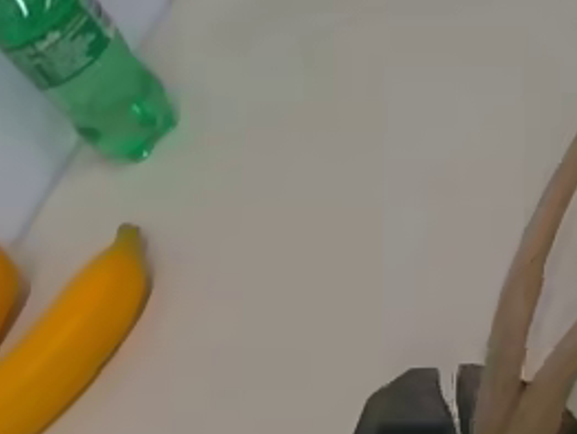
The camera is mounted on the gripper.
What distance separates point (106, 93) from the camera? (Unit: cm) 53.0 centimeters.
How far is point (146, 49) from where the picture was taken? (Unit: cm) 65.5 centimeters.
Point (166, 309) — depth? (Unit: cm) 45.1 centimeters.
What is the true 3D distance from point (7, 313) to point (106, 93)? (Unit: cm) 13.9 centimeters.
What's the depth of point (93, 82) in this frame? (Unit: cm) 52.3 centimeters.
Looking at this photo, what's the depth of point (115, 64)? (Unit: cm) 52.6 centimeters.
Distance between point (115, 64) and point (89, 406) please
(Unit: cm) 20.3 centimeters.
